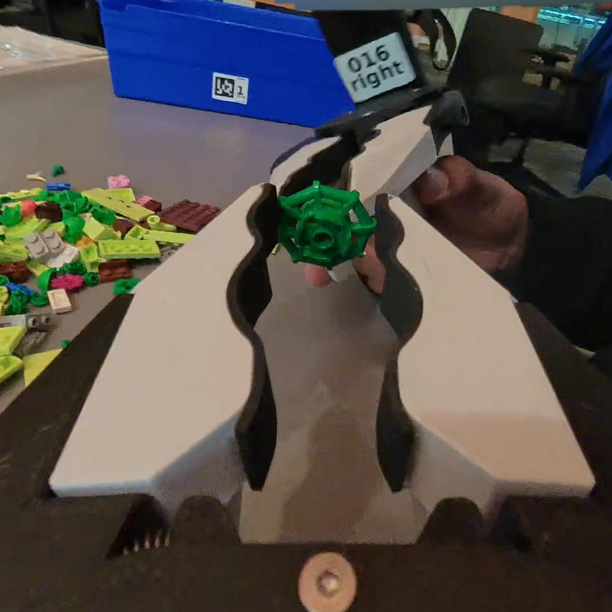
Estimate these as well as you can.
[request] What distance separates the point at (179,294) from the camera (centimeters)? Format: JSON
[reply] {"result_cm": 9.7}
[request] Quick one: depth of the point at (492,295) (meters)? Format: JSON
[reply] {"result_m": 0.094}
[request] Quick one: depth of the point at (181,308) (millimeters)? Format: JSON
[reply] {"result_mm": 94}
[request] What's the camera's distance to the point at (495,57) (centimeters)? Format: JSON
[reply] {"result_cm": 243.5}
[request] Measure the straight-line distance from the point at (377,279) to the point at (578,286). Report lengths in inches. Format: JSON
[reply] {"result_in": 5.6}
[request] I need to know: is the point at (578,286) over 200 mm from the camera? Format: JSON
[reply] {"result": true}
